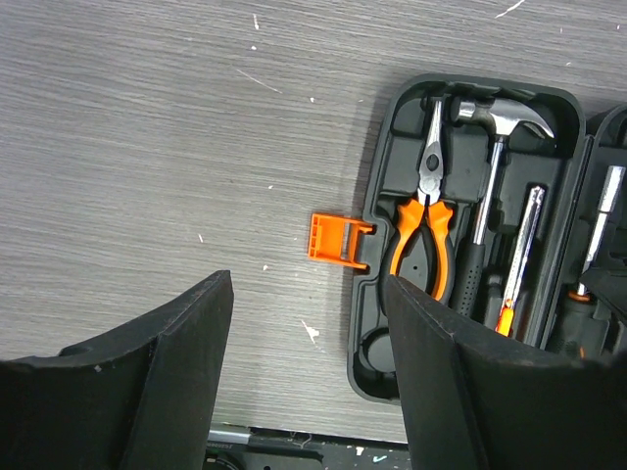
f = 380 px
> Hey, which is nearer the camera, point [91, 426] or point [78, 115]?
point [91, 426]
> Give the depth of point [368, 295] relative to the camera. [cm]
29.0
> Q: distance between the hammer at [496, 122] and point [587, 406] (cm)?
26.6
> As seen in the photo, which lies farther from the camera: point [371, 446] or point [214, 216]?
point [371, 446]
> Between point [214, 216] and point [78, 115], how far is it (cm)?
12.4
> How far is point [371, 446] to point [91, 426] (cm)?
34.8
